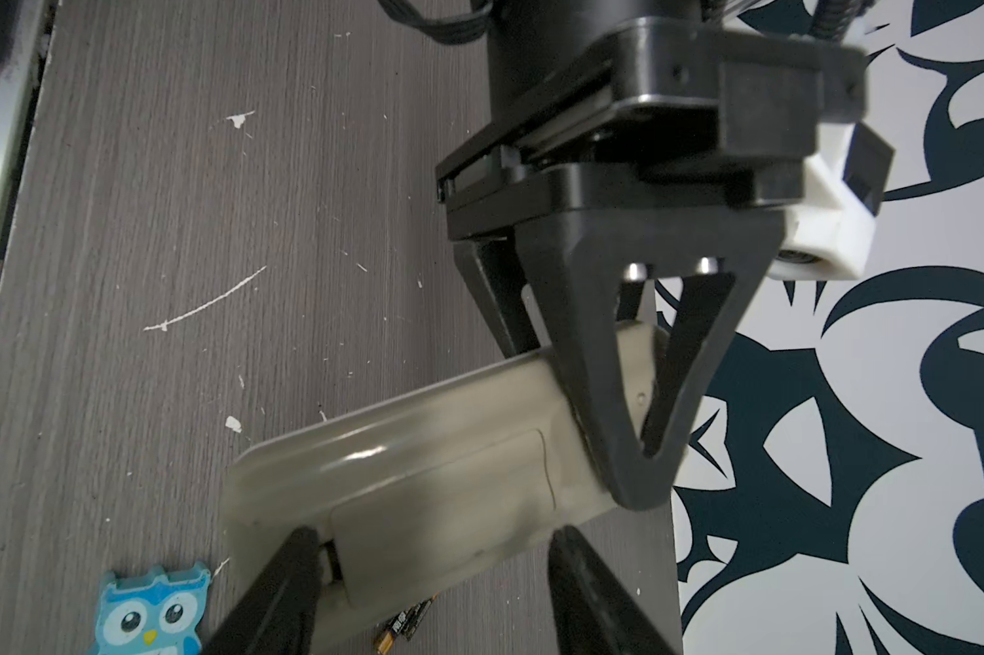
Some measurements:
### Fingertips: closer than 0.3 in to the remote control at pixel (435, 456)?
nope

